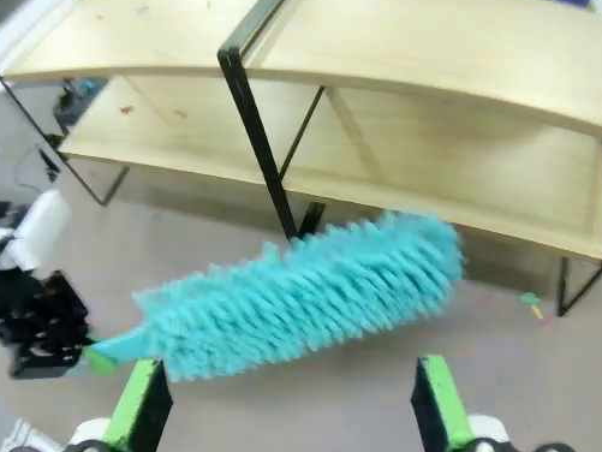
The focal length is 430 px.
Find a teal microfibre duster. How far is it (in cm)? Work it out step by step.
Pixel: (349, 283)
Opposite edges: (263, 254), (295, 357)
Apparent span = √((295 − 263)² + (357 − 254)²) = 108 px
Physical span ≈ 9.5 cm
Distance = focal length × physical span / apparent span = 430 × 9.5 / 108 = 37.8 cm
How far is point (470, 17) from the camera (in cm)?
34.0
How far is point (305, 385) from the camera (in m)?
0.555
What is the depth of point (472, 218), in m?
0.442
